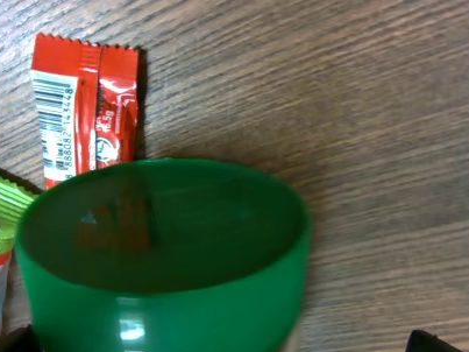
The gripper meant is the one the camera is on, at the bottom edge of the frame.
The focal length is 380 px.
**sideways offset the barcode vs gripper
Answer in inches. No need to be exact.**
left: 2

**Is the red-and-white packet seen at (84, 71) located on the left relative to the gripper in this image? Yes or no?**
Yes.

**How far ahead along the tool axis is the barcode from the TCP? Answer in inches. No need to be exact. Leave out the unit.**
2

**Is the jar leftwards compared to the claw? Yes or no?**
Yes.

**In the gripper's own frame, where vertically is the barcode compared with the gripper's line of pointing? Answer in inches. No need to be exact.**
up: 2

